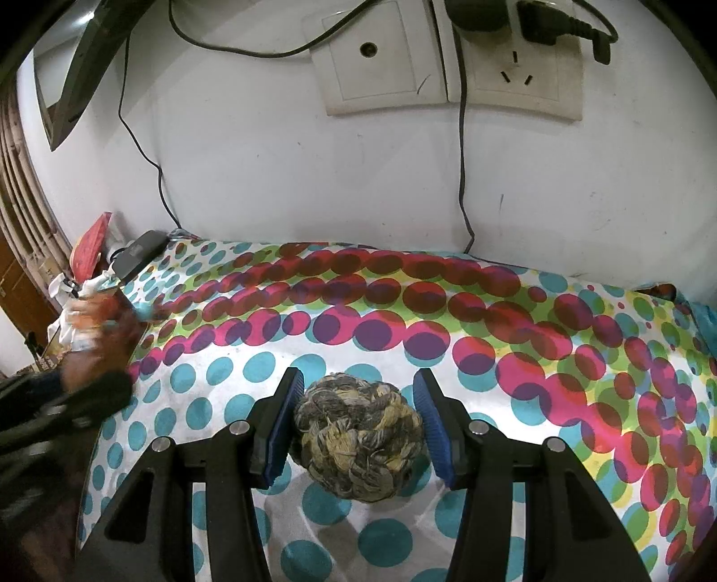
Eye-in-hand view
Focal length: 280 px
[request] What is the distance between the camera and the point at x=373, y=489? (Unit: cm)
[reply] 7.5 cm
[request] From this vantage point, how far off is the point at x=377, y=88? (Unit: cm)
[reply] 13.4 cm
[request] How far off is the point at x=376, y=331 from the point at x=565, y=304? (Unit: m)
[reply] 0.133 m
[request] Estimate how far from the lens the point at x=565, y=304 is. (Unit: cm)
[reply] 15.0 cm
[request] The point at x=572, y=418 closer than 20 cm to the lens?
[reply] yes
